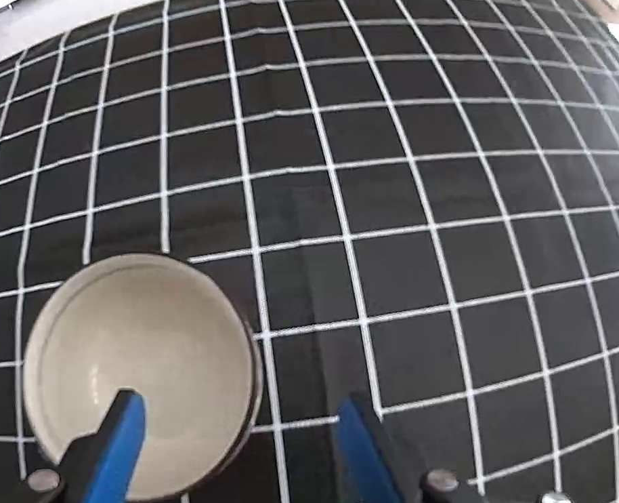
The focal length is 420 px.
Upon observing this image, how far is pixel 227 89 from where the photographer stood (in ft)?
0.90

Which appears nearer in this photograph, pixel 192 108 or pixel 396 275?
pixel 396 275

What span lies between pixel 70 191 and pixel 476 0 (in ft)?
1.31

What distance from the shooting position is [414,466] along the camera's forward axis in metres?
0.08

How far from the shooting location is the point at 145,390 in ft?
0.60

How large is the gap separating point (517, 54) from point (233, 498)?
39.0cm

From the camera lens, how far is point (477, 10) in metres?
0.32

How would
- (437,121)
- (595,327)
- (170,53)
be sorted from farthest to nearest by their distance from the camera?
(170,53) > (437,121) > (595,327)

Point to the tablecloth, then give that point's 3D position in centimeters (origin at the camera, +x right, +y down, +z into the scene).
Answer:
[443,239], at (7.9, -0.8, 23.2)

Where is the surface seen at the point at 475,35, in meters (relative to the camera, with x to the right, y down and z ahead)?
(0.151, -0.189, 0.307)

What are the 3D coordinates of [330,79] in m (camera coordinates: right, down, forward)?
(0.018, -0.123, 0.279)

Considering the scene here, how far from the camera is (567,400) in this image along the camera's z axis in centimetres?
19.7

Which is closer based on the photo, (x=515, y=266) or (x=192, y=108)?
(x=515, y=266)

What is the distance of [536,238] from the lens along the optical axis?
234 mm

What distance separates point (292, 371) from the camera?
0.20 m

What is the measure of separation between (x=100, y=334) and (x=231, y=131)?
5.99 inches

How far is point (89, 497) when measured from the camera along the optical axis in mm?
63

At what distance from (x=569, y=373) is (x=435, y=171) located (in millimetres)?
148
